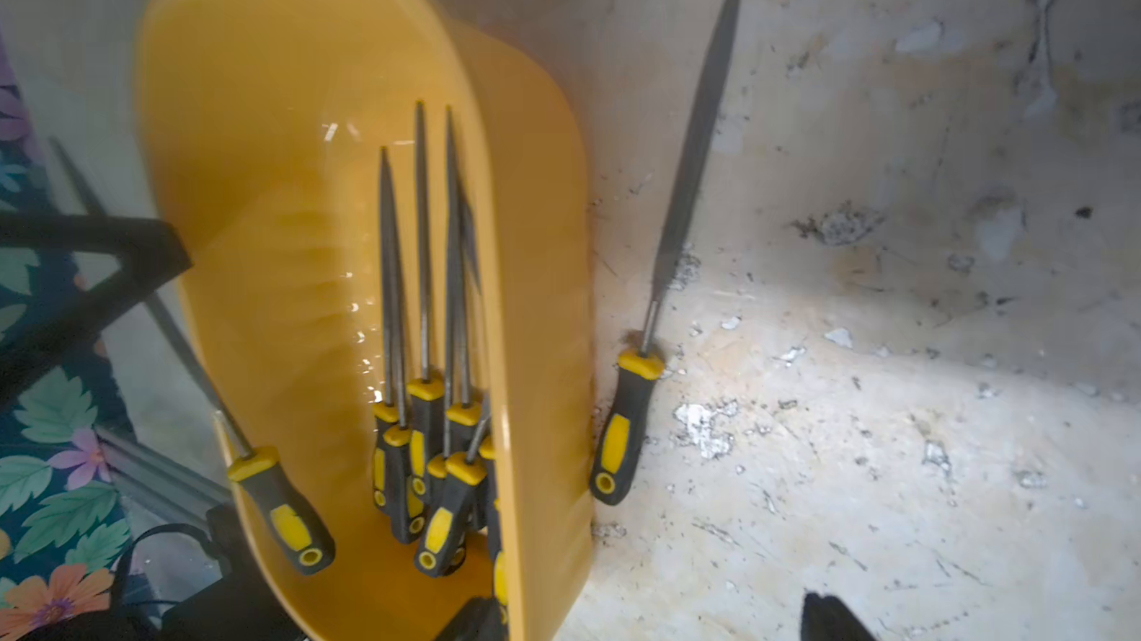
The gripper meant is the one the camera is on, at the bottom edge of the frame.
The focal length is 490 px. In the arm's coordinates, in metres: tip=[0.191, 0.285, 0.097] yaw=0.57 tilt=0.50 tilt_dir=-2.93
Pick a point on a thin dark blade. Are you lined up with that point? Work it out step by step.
Thin dark blade: at (719, 50)
Going straight down, the gripper lands at: (761, 438)
Gap right in the image ≈ -0.021 m
Gap up in the image ≈ 0.115 m
Image right, in the arm's axes = (cos(yaw), sin(yaw)) = (cos(0.57), sin(0.57)) = (0.842, 0.540)
Image up, in the arm's axes = (-sin(yaw), cos(yaw)) = (-0.540, 0.842)
Move = gap right × image right + gap up × image up = -0.021 × (0.842, 0.540) + 0.115 × (-0.540, 0.842) = (-0.080, 0.085) m
Target = tip + move = (0.191, 0.285) + (-0.080, 0.085) = (0.111, 0.370) m
Length of the move = √((-0.080)² + 0.085²) = 0.117 m
Lined up (within 0.02 m)? 0.117 ≥ 0.02, so no
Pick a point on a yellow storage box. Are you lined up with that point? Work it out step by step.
Yellow storage box: at (296, 45)
Going straight down, the gripper lands at: (761, 438)
Gap right in the image ≈ -0.168 m
Gap up in the image ≈ 0.124 m
Image right, in the arm's axes = (cos(yaw), sin(yaw)) = (cos(0.57), sin(0.57)) = (0.842, 0.540)
Image up, in the arm's axes = (-sin(yaw), cos(yaw)) = (-0.540, 0.842)
Move = gap right × image right + gap up × image up = -0.168 × (0.842, 0.540) + 0.124 × (-0.540, 0.842) = (-0.208, 0.014) m
Target = tip + move = (0.191, 0.285) + (-0.208, 0.014) = (-0.017, 0.299) m
Length of the move = √((-0.208)² + 0.014²) = 0.208 m
Lined up (within 0.02 m)? 0.208 ≥ 0.02, so no
